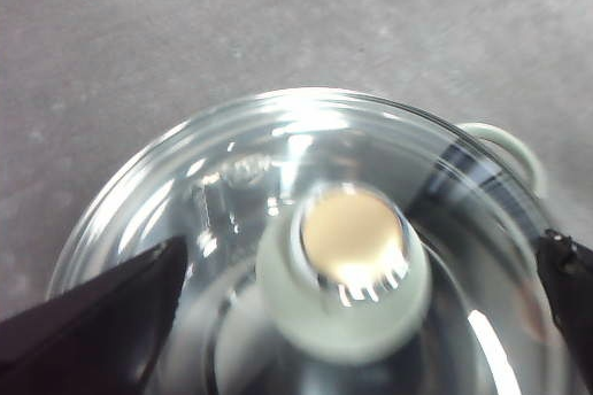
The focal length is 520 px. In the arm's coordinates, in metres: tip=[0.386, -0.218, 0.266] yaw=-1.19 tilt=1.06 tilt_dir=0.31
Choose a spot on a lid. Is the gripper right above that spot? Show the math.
Lid: pixel (362, 284)
Going straight down, the gripper lands at: (339, 359)
Offset right in the picture ≈ 0.007 m
Offset up in the picture ≈ 0.019 m
Picture right, in the arm's axes = (cos(yaw), sin(yaw)) = (cos(-1.19), sin(-1.19)) = (0.372, -0.928)
Picture up, in the arm's axes = (-sin(yaw), cos(yaw)) = (0.928, 0.372)
Move = offset right · picture right + offset up · picture up = 0.007 · (0.372, -0.928) + 0.019 · (0.928, 0.372) = (0.020, 0.001) m
New position = tip + move = (0.386, -0.218) + (0.020, 0.001) = (0.406, -0.217) m
Length of the move = √(0.020² + 0.001²) = 0.02002 m
Lined up (within 0.02 m)? 0.02002 ≥ 0.02, so no
